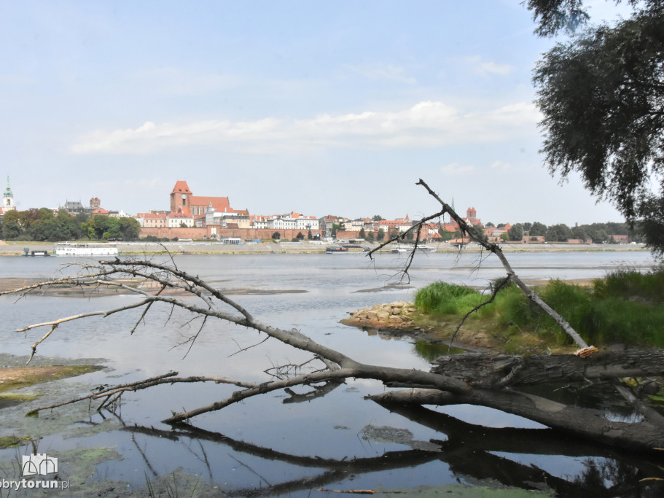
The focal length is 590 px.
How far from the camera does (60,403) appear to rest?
9.46 metres

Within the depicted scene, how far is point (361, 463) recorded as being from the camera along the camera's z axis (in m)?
7.51

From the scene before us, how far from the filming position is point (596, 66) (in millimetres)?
14946

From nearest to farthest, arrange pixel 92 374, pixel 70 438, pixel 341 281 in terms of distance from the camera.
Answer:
pixel 70 438 < pixel 92 374 < pixel 341 281

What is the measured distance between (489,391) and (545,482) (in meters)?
1.70

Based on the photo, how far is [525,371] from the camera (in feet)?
26.7

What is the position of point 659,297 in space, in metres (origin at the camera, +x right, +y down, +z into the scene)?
(8.19, 1.21, 14.82)

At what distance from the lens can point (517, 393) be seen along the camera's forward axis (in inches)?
327

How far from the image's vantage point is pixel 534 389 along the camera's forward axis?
35.3ft

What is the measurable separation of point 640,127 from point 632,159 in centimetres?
97

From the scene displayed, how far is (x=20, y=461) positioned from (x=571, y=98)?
48.6ft

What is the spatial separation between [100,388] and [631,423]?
829cm

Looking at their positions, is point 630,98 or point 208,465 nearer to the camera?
point 208,465

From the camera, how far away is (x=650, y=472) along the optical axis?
7093 mm

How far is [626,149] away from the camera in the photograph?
15.4 meters

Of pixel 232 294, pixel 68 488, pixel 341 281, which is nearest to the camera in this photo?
pixel 68 488

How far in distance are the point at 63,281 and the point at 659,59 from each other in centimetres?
1451

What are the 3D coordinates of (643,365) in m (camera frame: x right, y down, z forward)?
(4.01, 1.50, 7.62)

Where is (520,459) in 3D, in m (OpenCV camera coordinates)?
(2.41, 2.70, 7.58)

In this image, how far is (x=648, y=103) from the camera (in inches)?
609

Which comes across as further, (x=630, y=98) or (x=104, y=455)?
(x=630, y=98)

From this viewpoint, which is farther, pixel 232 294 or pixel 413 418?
pixel 232 294

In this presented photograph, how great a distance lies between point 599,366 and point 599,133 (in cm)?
962
